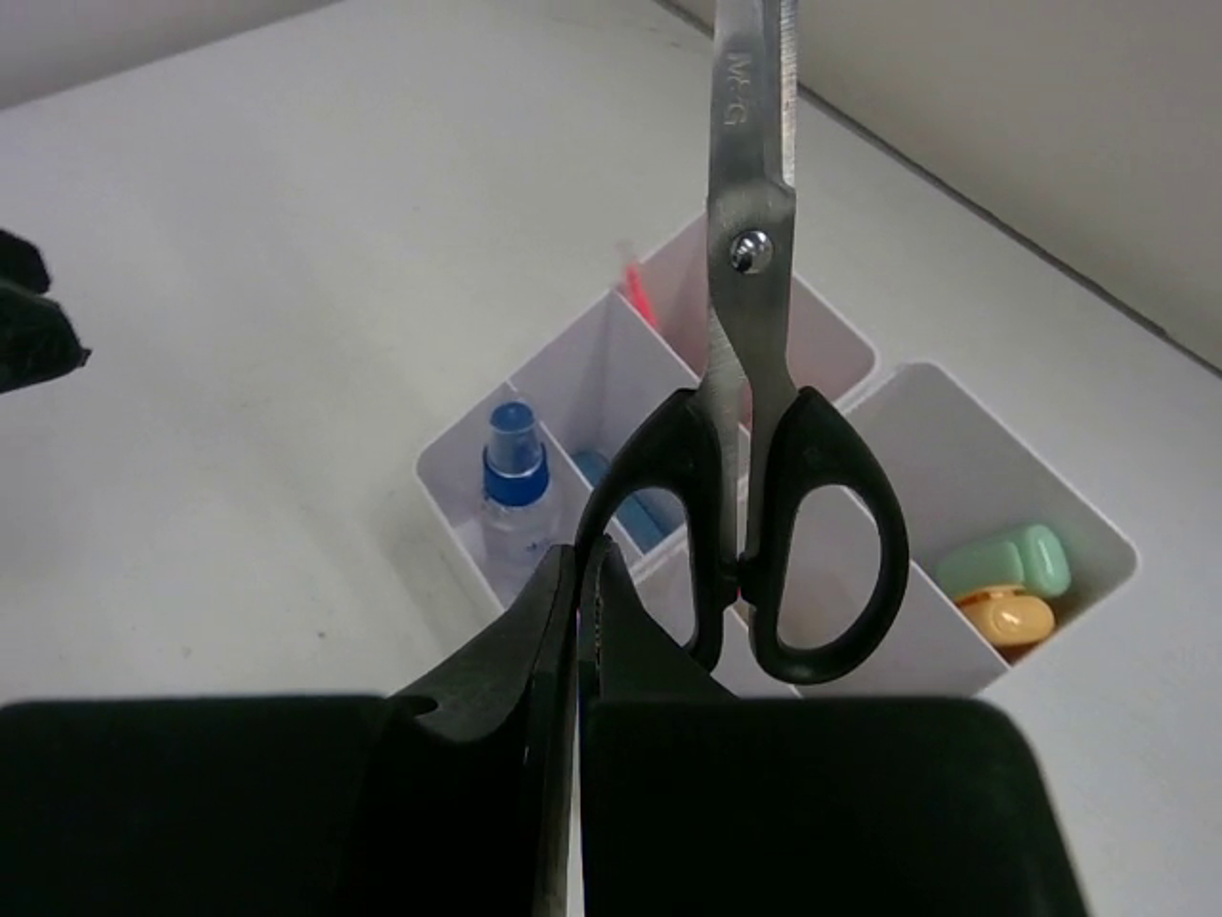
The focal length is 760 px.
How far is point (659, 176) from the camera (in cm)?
50.3
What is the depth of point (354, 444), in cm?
37.9
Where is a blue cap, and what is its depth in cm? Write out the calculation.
Position in the image: (516, 476)
Edge pixels: (484, 453), (545, 453)
Span in the image = 545 − 484 = 61 px
Actual span ≈ 2.0 cm
Distance = focal length × actual span ÷ span in the image = 760 × 2.0 ÷ 61 = 24.9 cm
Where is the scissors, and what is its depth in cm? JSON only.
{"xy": [808, 449], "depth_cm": 13.1}
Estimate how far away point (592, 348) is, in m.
0.312
